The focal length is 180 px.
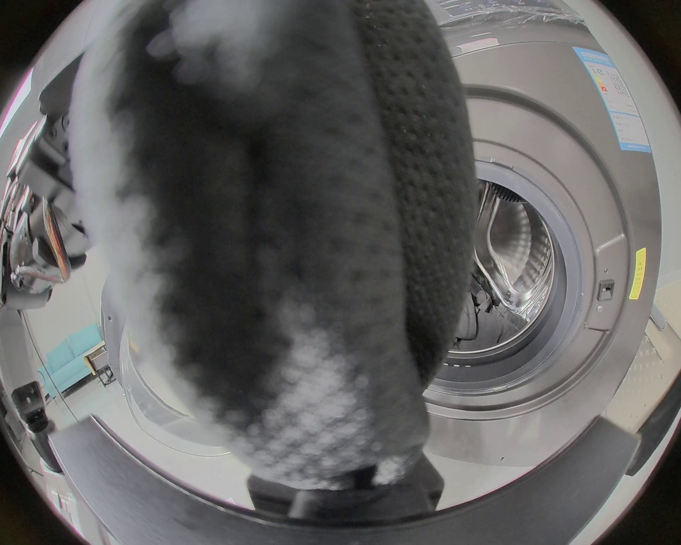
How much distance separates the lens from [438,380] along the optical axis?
0.26 metres

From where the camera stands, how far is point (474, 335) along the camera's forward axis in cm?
34.0

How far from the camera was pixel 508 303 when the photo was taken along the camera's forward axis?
0.38 m

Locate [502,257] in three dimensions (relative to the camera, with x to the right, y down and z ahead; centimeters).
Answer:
(39.4, -3.6, 36.1)

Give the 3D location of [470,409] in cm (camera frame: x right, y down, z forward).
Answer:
(21.9, 23.5, 22.7)

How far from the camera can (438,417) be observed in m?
0.26

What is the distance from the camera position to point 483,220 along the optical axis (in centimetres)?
35.6

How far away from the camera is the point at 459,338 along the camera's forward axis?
0.36 metres

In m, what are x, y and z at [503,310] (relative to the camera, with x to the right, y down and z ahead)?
(0.395, 0.094, 0.354)

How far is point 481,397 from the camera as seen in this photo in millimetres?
208

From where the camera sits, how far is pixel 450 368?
0.912 feet

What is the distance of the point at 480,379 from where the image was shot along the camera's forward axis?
0.21m
